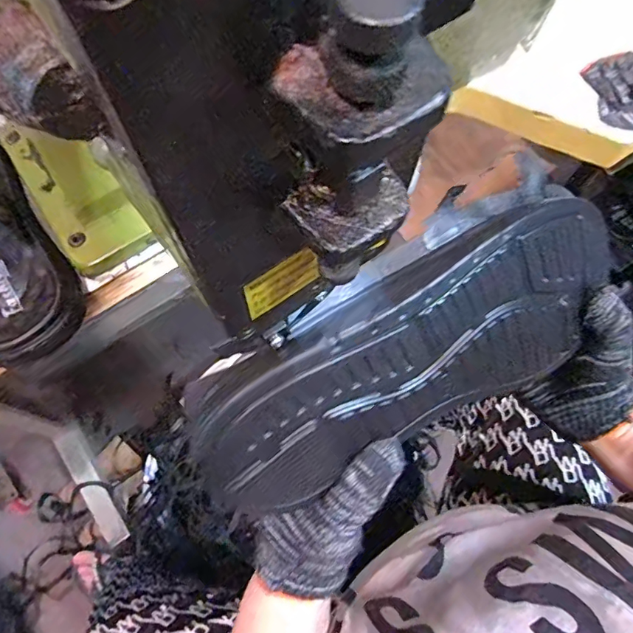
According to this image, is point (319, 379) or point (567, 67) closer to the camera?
point (319, 379)

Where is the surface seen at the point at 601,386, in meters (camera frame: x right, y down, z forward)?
(0.201, 0.050, 0.330)

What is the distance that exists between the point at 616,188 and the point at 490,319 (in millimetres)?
794

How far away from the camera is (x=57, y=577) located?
1006mm

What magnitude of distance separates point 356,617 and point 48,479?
964mm

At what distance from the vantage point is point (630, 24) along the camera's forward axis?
60.4cm

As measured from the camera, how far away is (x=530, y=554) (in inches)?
12.08

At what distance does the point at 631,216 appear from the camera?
0.89m

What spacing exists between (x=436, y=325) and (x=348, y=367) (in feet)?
0.18

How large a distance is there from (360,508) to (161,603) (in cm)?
46.5

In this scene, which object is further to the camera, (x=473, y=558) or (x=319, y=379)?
(x=473, y=558)

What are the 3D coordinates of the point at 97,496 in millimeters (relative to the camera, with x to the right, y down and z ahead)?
(-452, 371, 968)

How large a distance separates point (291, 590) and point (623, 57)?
0.58 metres

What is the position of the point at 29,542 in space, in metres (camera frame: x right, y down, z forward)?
(-0.606, 0.478, 0.991)

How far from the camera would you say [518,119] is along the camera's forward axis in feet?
1.61

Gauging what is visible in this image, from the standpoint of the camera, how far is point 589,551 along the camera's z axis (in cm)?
28.1

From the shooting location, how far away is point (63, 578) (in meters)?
1.01

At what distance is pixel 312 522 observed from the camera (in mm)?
252

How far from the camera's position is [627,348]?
0.31 meters

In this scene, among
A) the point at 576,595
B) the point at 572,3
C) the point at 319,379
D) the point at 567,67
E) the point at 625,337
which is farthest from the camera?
the point at 567,67

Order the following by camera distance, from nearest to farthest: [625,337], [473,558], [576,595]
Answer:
[576,595] < [625,337] < [473,558]

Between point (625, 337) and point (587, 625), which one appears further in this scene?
point (625, 337)

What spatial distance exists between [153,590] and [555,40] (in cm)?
94.5
